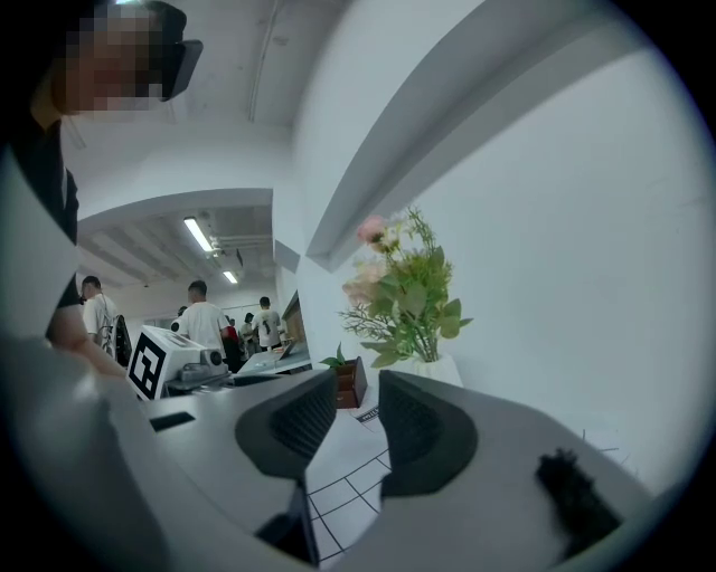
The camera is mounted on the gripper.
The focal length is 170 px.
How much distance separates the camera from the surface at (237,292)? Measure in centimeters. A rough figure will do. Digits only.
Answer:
461
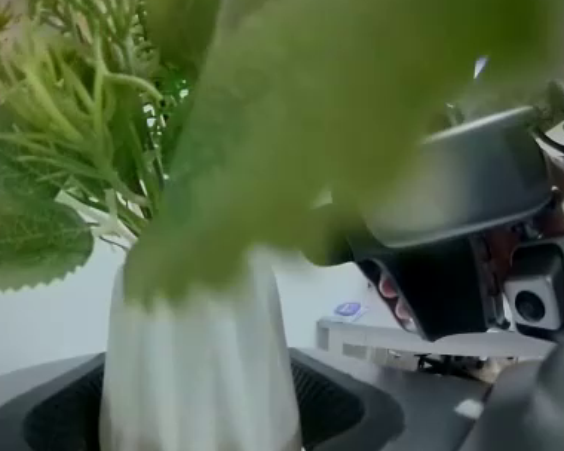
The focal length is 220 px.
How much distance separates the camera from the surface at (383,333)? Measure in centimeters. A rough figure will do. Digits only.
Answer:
64
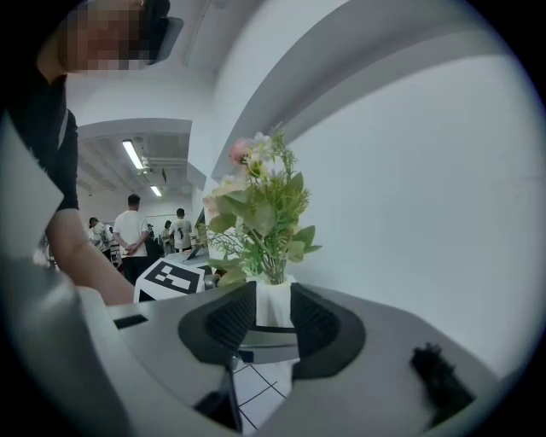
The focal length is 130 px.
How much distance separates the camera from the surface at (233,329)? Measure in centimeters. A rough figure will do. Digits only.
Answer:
7
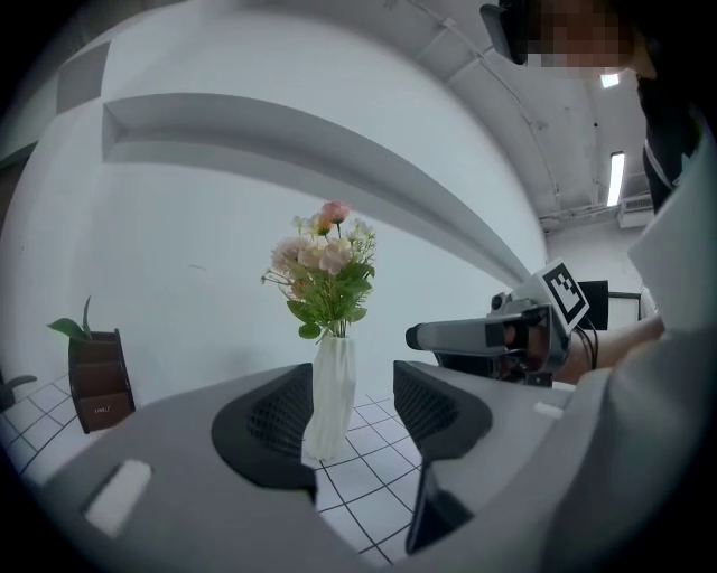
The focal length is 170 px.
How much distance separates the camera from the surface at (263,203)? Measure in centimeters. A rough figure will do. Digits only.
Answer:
43
